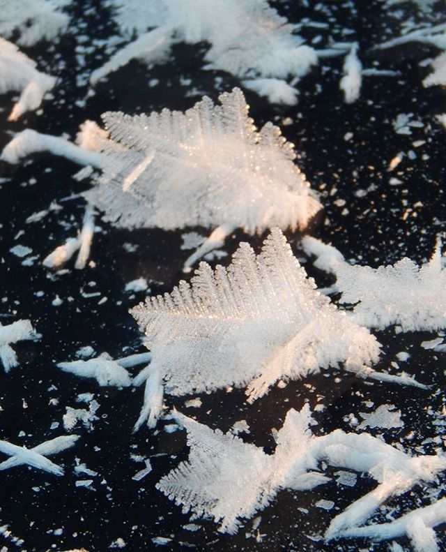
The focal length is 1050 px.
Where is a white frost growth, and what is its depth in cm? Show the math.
Position in the image: (286, 471)
Endpoints: (161, 479), (445, 467)
Size in the image = √((445 − 161)² + (479 − 467)²) = 284 px
Physical size ≈ 3.9 cm
Depth = focal length × physical size ÷ size in the image = 1050 × 3.9 ÷ 284 = 14.4 cm
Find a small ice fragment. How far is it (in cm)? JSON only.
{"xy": [382, 418], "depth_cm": 14.8}
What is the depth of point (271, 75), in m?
0.179
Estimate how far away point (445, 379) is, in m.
0.149
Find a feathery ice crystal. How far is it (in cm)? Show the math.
Position in the image: (247, 329)
Endpoints: (146, 341), (366, 329)
Size in the image = √((366 − 146)² + (341 − 329)²) = 220 px
Physical size ≈ 3.2 cm
Depth = focal length × physical size ÷ size in the image = 1050 × 3.2 ÷ 220 = 15.3 cm
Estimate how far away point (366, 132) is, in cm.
17.0
